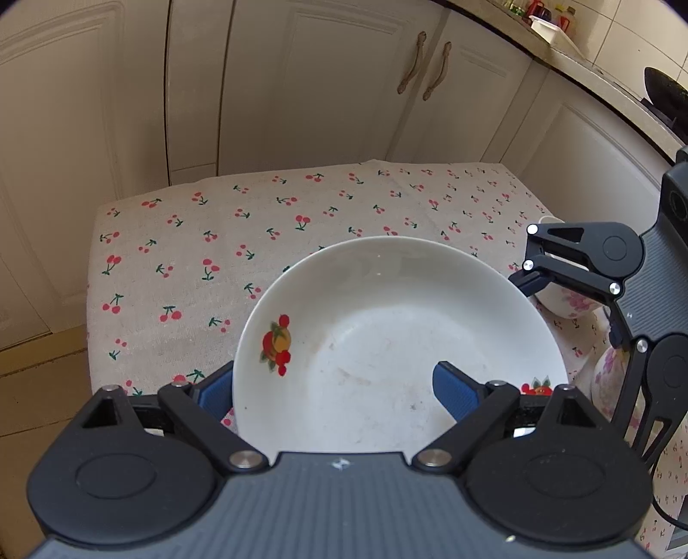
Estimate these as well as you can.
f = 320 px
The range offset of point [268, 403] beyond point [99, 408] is seven centimetres.
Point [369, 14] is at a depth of thirty-seven centimetres.
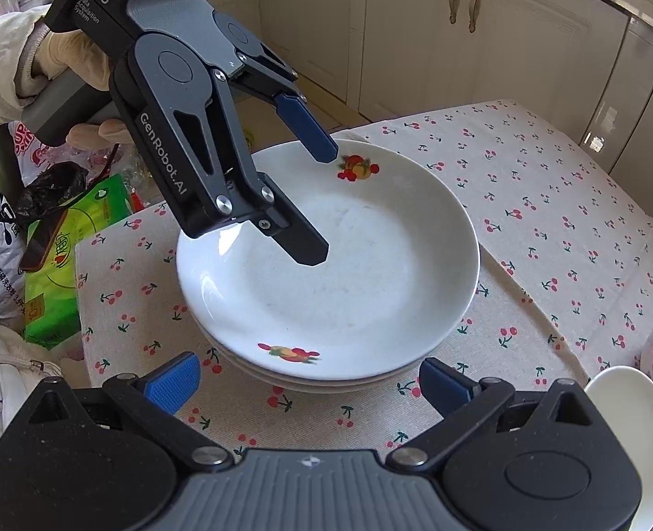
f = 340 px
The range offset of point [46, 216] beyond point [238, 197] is forty-three centimetres.
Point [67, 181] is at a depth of seventy-seven centimetres.
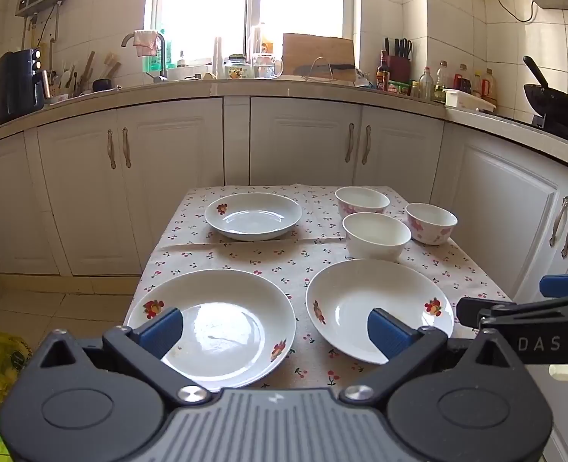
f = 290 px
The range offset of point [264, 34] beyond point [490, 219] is thirty-nine centimetres.
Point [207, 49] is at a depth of one hundred seventeen centimetres.
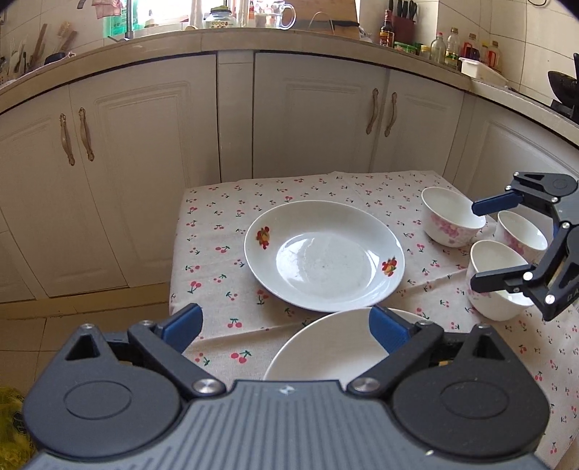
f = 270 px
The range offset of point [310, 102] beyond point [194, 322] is fifty centimetres.
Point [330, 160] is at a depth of seventy-six centimetres.
